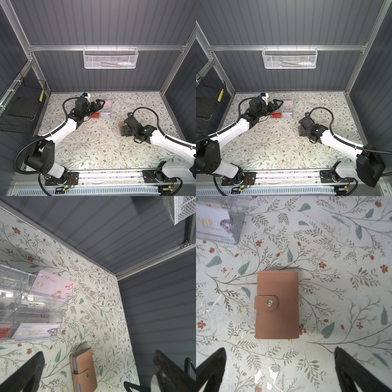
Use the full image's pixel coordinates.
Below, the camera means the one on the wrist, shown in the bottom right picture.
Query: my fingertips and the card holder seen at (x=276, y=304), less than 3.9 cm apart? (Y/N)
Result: N.
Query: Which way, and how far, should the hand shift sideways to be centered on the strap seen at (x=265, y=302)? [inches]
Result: 0.9 in left, more or less.
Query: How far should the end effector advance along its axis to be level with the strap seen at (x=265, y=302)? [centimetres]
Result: 8.8 cm in the pointing direction.
